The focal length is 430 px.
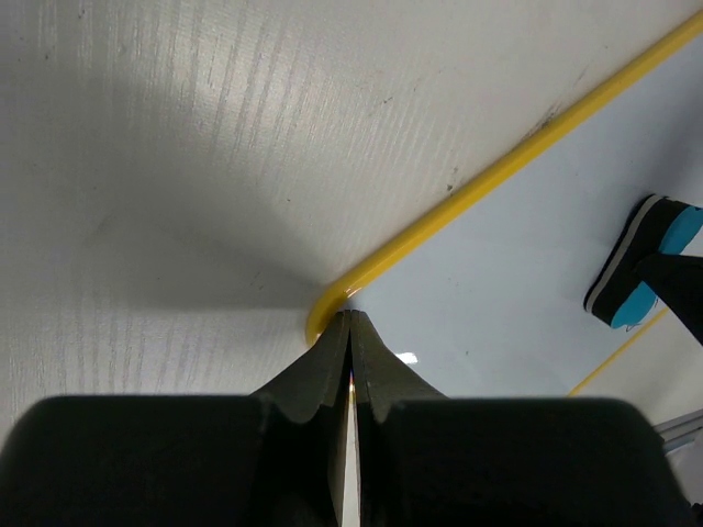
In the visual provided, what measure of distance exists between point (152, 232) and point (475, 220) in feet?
0.37

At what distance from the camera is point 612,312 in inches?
8.89

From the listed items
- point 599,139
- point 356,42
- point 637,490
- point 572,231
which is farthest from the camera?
point 572,231

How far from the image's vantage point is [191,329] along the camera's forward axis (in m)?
0.13

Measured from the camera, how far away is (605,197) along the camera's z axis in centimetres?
20.0

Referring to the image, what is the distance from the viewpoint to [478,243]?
0.17 m

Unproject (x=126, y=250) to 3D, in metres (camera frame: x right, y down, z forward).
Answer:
(-0.057, -0.005, 0.108)

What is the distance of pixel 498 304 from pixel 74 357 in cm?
16.5

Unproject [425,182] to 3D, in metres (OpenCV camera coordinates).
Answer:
(0.024, -0.029, 0.144)

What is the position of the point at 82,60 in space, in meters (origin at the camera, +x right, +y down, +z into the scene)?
(-0.055, -0.043, 0.087)

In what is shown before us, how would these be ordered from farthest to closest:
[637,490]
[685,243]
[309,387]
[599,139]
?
1. [685,243]
2. [599,139]
3. [309,387]
4. [637,490]

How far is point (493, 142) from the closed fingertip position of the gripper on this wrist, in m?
0.08

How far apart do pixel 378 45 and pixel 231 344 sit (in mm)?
98

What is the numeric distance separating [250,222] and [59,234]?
1.78 inches

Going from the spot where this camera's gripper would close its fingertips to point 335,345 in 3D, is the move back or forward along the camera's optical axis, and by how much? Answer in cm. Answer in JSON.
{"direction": "back", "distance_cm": 4.2}

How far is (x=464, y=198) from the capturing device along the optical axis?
0.15 metres

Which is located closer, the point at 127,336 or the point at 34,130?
the point at 34,130

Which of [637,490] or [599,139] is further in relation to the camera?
[599,139]

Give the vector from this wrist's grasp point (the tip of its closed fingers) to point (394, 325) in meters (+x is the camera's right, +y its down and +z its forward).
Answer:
(0.018, 0.005, 0.020)

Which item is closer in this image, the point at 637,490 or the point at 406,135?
the point at 637,490

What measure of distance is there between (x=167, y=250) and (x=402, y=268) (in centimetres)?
8.0

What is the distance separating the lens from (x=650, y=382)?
1.276 ft

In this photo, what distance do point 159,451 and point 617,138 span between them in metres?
0.21

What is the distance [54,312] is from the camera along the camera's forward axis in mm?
106

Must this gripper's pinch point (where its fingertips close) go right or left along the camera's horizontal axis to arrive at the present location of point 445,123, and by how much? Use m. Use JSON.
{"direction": "right", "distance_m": 0.031}

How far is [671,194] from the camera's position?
0.756 feet

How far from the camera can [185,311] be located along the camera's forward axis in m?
0.12
